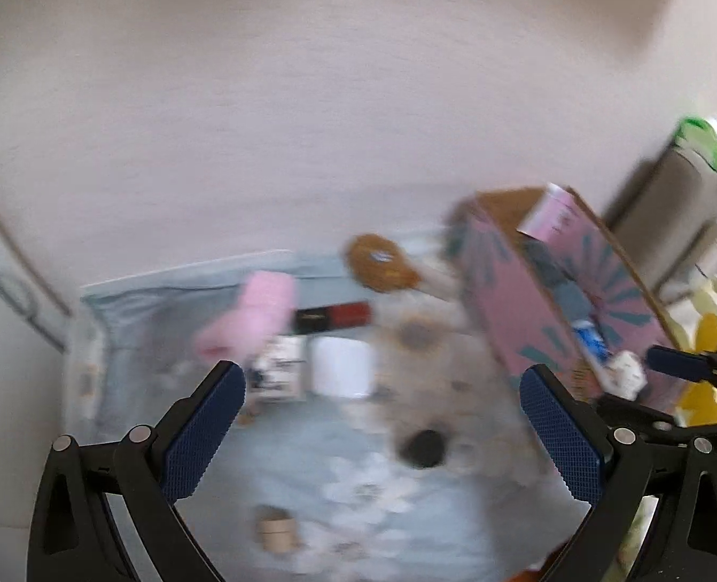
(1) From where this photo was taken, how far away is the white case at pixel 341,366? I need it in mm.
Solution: Around 320 mm.
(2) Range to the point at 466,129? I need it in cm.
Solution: The camera is 27.4 cm from the point at 466,129.
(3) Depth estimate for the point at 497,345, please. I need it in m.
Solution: Approximately 0.346 m.
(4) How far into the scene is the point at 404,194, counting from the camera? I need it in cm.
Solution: Approximately 32.8 cm.
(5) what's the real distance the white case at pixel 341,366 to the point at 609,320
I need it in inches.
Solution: About 13.5 in.
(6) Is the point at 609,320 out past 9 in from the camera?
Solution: Yes.
